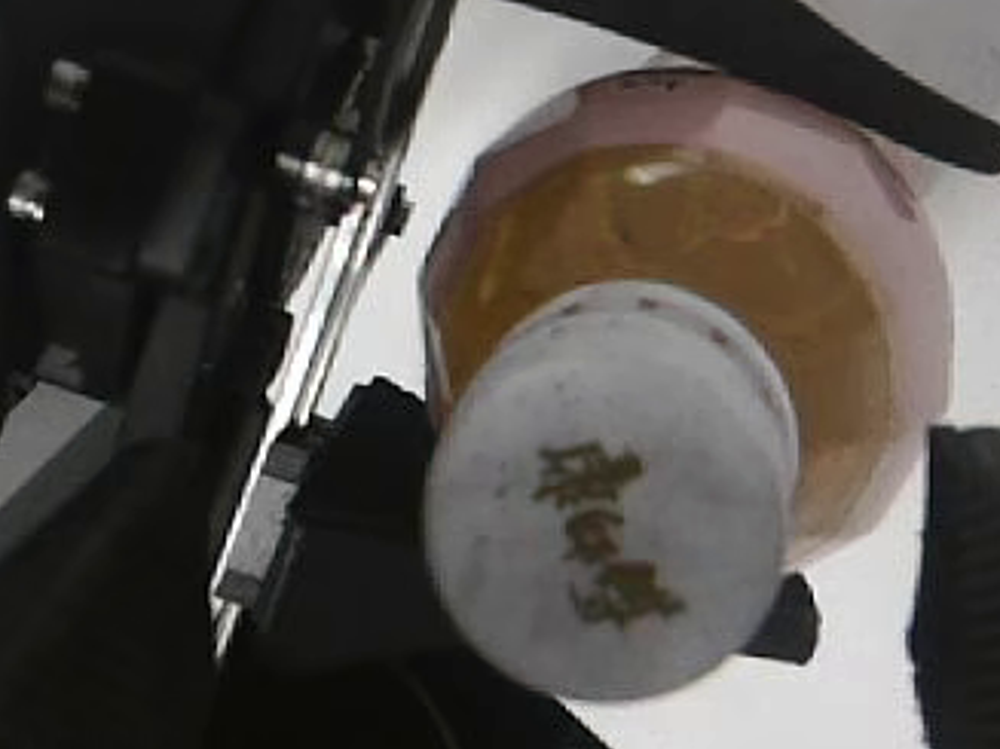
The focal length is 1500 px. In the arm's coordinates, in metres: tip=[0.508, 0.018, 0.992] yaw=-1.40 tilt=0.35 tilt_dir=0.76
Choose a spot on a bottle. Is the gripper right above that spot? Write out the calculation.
Bottle: at (729, 450)
Going straight down, the gripper lands at: (576, 535)
Offset right in the image ≈ 0.012 m
Offset up in the image ≈ 0.007 m
Image right, in the arm's axes = (cos(yaw), sin(yaw)) = (cos(-1.40), sin(-1.40)) = (0.170, -0.985)
Image up, in the arm's axes = (-sin(yaw), cos(yaw)) = (0.985, 0.170)
Move = offset right × image right + offset up × image up = 0.012 × (0.170, -0.985) + 0.007 × (0.985, 0.170) = (0.009, -0.011) m
Goal = tip + move = (0.508, 0.018) + (0.009, -0.011) = (0.517, 0.007) m
Distance to move = √(0.009² + (-0.011)²) = 0.014 m
Lined up (within 0.02 m)? 0.014 < 0.02, so yes
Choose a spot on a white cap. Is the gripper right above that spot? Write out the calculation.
White cap: at (613, 475)
Going straight down, the gripper lands at: (576, 535)
Offset right in the image ≈ 0.003 m
Offset up in the image ≈ 0.005 m
Image right, in the arm's axes = (cos(yaw), sin(yaw)) = (cos(-1.40), sin(-1.40)) = (0.170, -0.985)
Image up, in the arm's axes = (-sin(yaw), cos(yaw)) = (0.985, 0.170)
Move = offset right × image right + offset up × image up = 0.003 × (0.170, -0.985) + 0.005 × (0.985, 0.170) = (0.005, -0.002) m
Goal = tip + move = (0.508, 0.018) + (0.005, -0.002) = (0.513, 0.016) m
Distance to move = √(0.005² + (-0.002)²) = 0.005 m
Lined up (within 0.02 m)? 0.005 < 0.02, so yes
